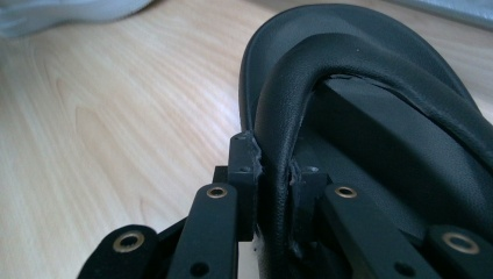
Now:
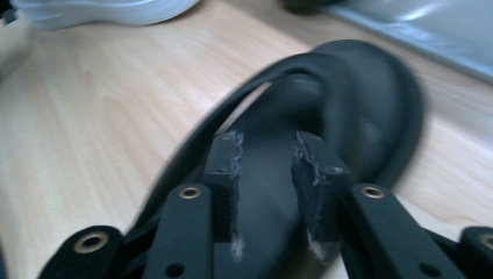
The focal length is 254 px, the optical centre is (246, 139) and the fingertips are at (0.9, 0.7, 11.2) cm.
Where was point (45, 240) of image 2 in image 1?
[21, 277]
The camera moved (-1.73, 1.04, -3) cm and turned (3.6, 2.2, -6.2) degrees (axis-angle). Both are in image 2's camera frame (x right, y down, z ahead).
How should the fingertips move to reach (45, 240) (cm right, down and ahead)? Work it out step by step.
Match in image 1: (21, 277)
Lens distortion: small
With the camera's turn undone = (21, 277) rotated by (-3.6, -2.2, 6.2) degrees = (-21, 276)
Parallax in x = -21 - 45 = -66 px
Pixels from centre = -21 - 246 = -267 px
Depth = (focal length * move right - pixels from centre * move ahead) / parallax = (254 * (-1.73) - (-267) * (-3)) / (-66) = (-439.42 - 801) / (-66) = -1240.42 / (-66) = 18.8 cm
Right of the camera ≈ -15.0 cm
Down from the camera ≈ 7.6 cm
Offset = (right, down, depth) - fingertips = (-15.0, 7.6, 18.8) - (0.9, 0.7, 11.2) = (-15.9, 6.9, 7.6) cm
Would the fingertips close on that exact spot? no
